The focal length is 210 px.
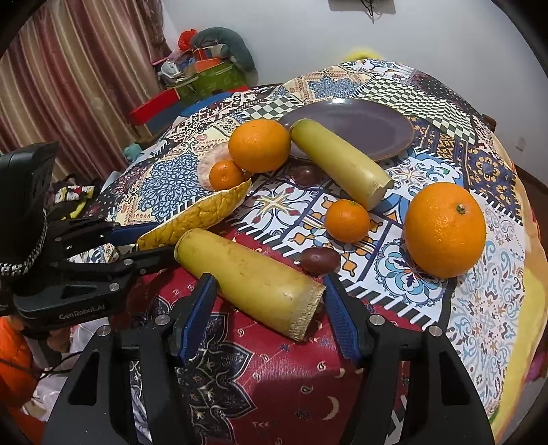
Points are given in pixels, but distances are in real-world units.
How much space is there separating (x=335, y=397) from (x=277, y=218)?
0.459 ft

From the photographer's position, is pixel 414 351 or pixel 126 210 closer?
pixel 414 351

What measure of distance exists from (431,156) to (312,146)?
0.158 m

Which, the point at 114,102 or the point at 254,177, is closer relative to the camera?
the point at 254,177

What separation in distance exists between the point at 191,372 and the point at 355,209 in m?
0.151

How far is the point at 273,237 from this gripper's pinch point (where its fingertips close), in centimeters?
4.6

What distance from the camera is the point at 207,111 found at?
412 millimetres

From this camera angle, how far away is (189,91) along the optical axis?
132.8 centimetres

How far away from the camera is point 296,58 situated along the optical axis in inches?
45.52

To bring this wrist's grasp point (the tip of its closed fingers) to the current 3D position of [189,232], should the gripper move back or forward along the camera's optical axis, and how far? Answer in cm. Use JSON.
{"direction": "forward", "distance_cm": 1.9}

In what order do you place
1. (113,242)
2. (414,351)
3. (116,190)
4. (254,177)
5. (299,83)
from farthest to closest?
(299,83) > (116,190) > (254,177) > (113,242) > (414,351)

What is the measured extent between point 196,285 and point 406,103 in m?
0.474

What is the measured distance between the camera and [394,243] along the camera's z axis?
0.141m

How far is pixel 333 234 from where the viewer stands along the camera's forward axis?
5.71 inches

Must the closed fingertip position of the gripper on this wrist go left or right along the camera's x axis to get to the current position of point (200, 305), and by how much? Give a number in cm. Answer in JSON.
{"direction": "left", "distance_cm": 3.1}

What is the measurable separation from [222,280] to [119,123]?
191.1cm

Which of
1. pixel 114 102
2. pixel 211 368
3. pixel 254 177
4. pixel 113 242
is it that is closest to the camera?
pixel 211 368

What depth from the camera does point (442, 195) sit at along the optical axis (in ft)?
0.329

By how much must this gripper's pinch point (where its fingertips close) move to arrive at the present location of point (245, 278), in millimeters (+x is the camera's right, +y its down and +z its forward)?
(-13, -9, -17)

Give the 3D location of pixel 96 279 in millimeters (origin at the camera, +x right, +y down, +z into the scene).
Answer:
(-110, 33, 100)

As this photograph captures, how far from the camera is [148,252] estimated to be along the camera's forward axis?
13.9 cm

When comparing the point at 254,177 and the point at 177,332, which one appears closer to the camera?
the point at 177,332

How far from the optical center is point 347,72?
1.358 feet

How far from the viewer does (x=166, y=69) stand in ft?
4.319

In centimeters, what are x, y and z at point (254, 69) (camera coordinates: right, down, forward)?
(-10.7, -129.6, 138.5)

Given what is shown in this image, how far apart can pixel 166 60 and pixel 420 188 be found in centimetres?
213.2

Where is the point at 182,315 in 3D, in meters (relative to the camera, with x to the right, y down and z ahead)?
(-0.035, 0.036, 0.077)
